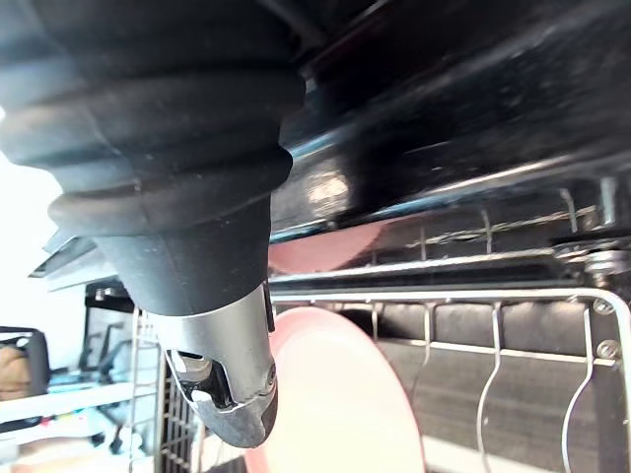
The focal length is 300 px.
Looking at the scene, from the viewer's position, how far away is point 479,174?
3.37 inches

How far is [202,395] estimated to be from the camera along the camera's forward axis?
0.09m

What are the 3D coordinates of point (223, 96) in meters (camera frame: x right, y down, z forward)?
(-0.014, -0.025, 0.050)

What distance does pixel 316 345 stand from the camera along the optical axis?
0.26 metres

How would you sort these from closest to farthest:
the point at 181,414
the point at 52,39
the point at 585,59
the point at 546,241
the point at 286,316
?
the point at 52,39, the point at 585,59, the point at 546,241, the point at 286,316, the point at 181,414

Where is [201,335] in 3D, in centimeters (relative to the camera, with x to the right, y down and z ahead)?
(-2.8, 2.3, 7.9)

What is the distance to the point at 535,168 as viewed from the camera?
0.08 metres

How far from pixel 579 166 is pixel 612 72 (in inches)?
0.94

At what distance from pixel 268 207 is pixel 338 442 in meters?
0.26

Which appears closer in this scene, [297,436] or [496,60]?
[496,60]

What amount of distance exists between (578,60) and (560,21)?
0.01 metres

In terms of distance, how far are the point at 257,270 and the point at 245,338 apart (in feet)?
0.07

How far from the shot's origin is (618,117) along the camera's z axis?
0.07 m

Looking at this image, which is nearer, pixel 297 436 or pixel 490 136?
pixel 490 136

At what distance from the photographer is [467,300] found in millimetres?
155

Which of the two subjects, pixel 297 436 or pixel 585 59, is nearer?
pixel 585 59

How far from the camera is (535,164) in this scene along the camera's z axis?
81 mm

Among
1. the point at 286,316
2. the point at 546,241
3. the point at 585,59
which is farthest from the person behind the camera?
the point at 286,316

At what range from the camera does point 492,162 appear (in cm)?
8.3

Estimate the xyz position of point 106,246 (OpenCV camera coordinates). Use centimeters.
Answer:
(-4.4, 0.0, 6.5)

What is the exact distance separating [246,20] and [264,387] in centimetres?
9.2

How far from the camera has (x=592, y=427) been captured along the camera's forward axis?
0.400 feet

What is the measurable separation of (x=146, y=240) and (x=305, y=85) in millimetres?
46
